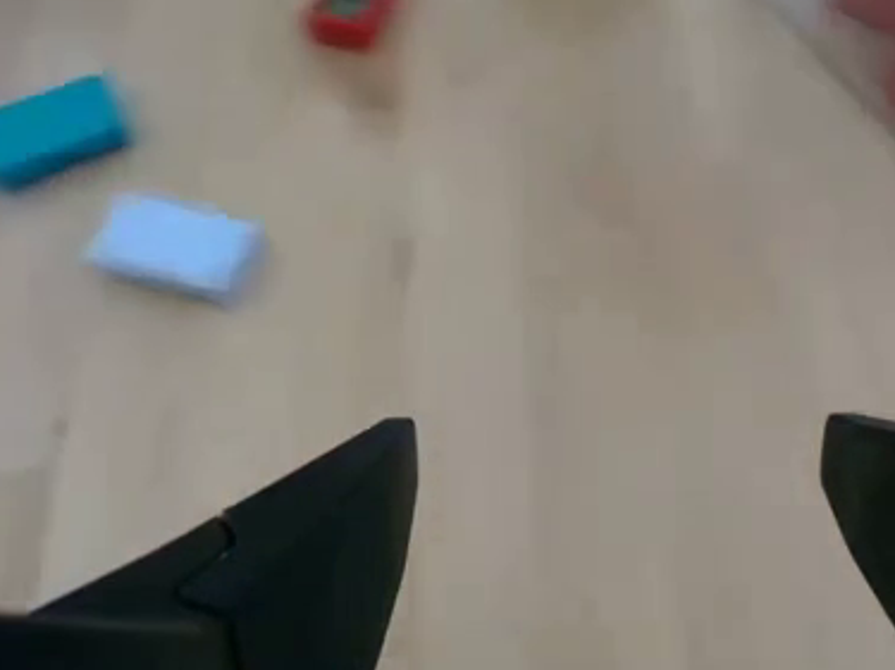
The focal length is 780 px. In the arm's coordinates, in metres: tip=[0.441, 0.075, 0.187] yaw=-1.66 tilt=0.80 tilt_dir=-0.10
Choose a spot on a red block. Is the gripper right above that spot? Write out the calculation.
Red block: pixel (340, 29)
Spot straight below the gripper: (584, 599)
Error right in the image: about -0.119 m
Error up in the image: about 0.265 m
Image right, in the arm's axes = (cos(yaw), sin(yaw)) = (cos(-1.66), sin(-1.66)) = (-0.089, -0.996)
Image up, in the arm's axes = (-sin(yaw), cos(yaw)) = (0.996, -0.089)
Move = error right * image right + error up * image up = -0.119 * (-0.089, -0.996) + 0.265 * (0.996, -0.089) = (0.275, 0.095) m
Goal = tip + move = (0.441, 0.075) + (0.275, 0.095) = (0.716, 0.170) m
Length of the move = sqrt(0.275^2 + 0.095^2) = 0.291 m
Lined up (within 0.02 m)? 0.291 >= 0.02, so no
